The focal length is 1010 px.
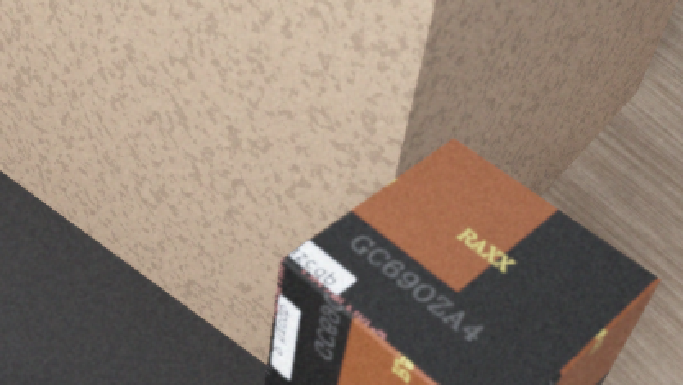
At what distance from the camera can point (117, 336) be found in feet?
1.495

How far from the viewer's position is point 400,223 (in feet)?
0.851

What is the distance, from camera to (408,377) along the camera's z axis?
0.232 m

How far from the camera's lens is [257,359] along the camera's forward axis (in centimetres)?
45.7

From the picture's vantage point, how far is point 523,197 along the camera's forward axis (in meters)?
0.271

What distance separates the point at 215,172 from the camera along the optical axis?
0.397 metres

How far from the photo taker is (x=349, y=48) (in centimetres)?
31.5

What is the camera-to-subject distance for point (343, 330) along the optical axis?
24.2 centimetres

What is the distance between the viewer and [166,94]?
1.274 feet
